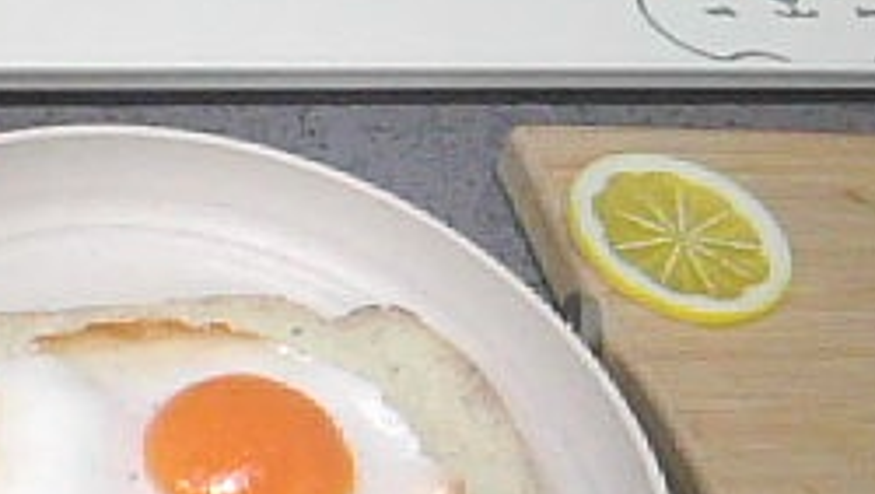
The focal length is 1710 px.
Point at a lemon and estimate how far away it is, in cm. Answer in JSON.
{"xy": [670, 229], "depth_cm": 44.0}
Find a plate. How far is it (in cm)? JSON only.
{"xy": [40, 218], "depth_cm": 39.6}
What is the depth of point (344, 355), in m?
0.373
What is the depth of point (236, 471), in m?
0.334
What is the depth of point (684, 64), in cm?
51.1
